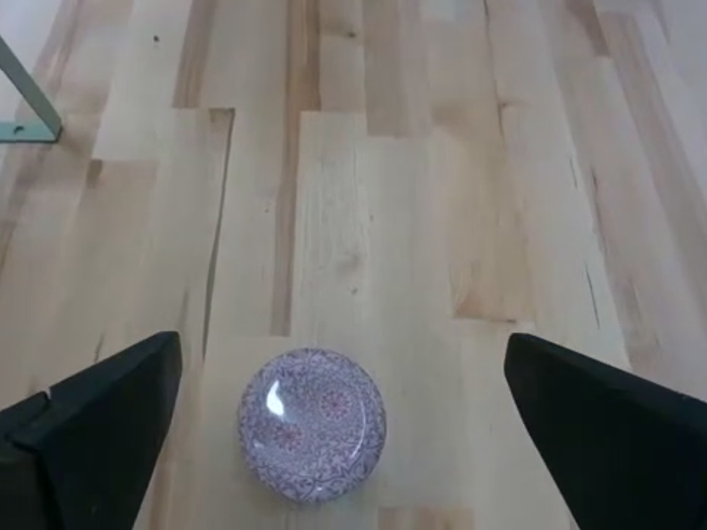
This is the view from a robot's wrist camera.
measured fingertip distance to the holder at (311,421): 9.5 centimeters
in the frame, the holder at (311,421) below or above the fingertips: below
